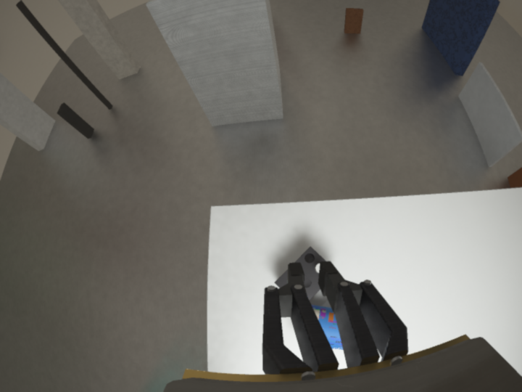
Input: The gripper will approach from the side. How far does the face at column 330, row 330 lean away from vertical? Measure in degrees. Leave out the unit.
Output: 87
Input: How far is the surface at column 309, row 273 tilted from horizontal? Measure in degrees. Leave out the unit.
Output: 0
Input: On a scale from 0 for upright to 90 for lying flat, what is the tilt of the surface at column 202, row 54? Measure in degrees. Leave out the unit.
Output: 0
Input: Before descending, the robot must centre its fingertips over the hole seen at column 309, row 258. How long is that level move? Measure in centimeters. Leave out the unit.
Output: 3.4
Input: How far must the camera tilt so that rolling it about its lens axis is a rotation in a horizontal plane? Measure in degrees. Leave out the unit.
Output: 22
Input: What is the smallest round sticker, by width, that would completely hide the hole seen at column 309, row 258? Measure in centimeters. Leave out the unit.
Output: 1.7
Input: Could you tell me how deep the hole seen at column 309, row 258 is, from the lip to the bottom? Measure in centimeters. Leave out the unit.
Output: 1.9
